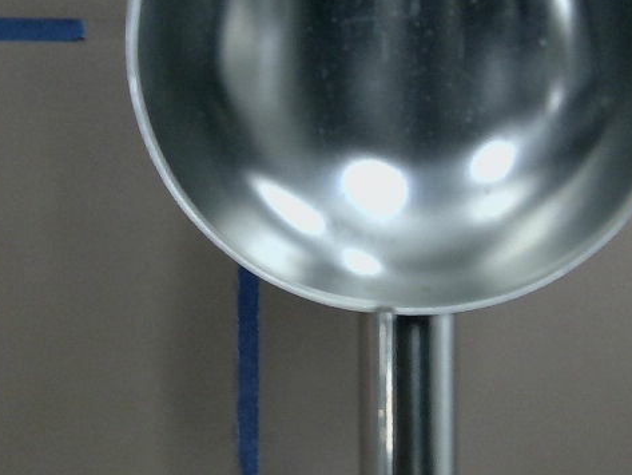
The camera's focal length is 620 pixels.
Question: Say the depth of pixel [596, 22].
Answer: approx. 0.122 m

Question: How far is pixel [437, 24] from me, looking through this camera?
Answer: approx. 0.130 m

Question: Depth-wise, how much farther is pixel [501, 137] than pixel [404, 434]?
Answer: approx. 0.023 m

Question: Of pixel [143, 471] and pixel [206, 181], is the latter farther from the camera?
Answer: no

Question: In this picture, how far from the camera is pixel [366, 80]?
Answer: approx. 0.130 m

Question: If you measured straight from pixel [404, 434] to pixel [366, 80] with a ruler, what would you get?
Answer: approx. 0.072 m

